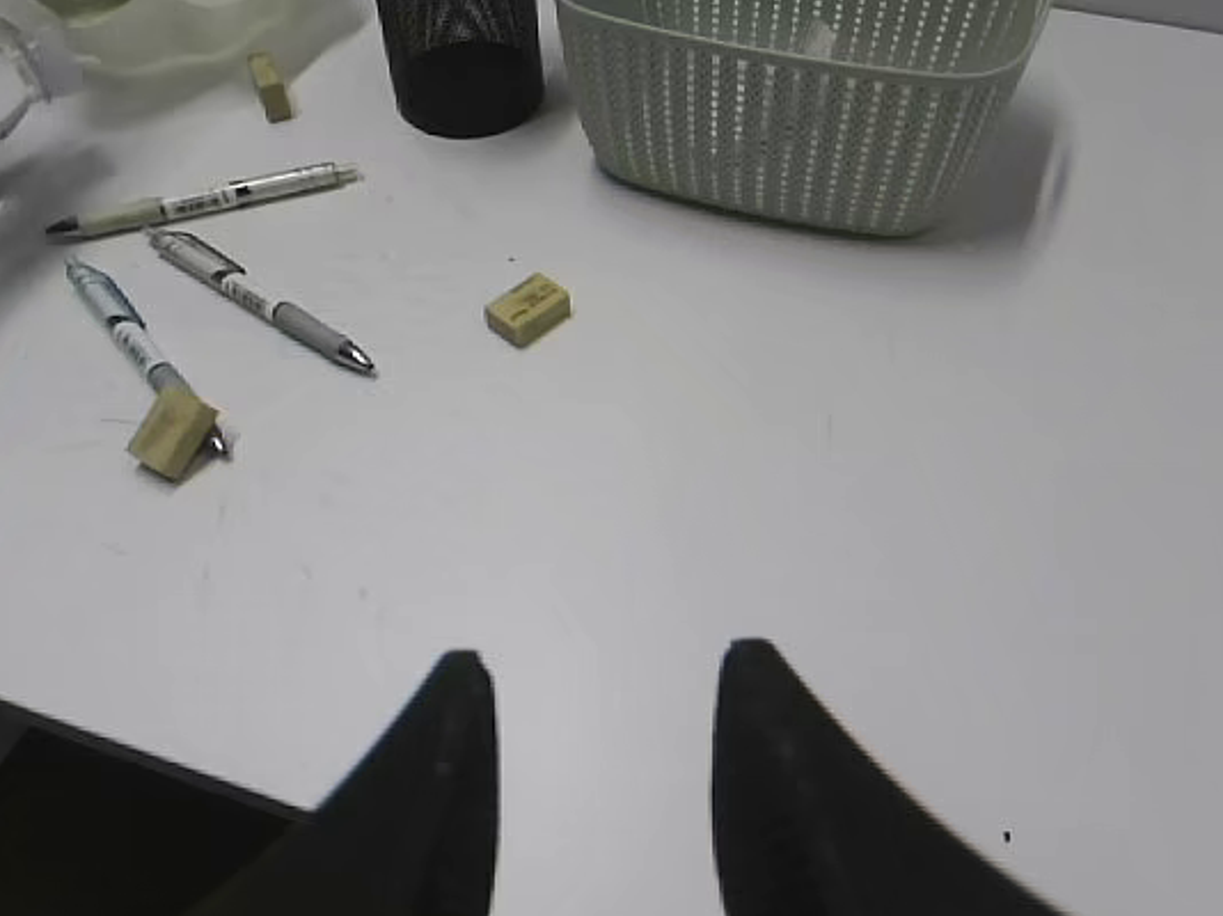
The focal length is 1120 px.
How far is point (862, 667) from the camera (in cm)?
37.4
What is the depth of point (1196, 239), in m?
0.50
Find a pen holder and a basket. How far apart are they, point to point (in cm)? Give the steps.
Pen holder: pixel (463, 51), depth ≈ 53.5 cm
Basket: pixel (798, 99), depth ≈ 45.3 cm
Offset across the image ≈ 15.4 cm
Depth offset = 53.5 - 45.3 = 8.2 cm
Total distance = √(offset across the image² + depth offset²) = √(15.4² + 8.2²) = 17.4 cm
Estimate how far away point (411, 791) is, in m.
0.09
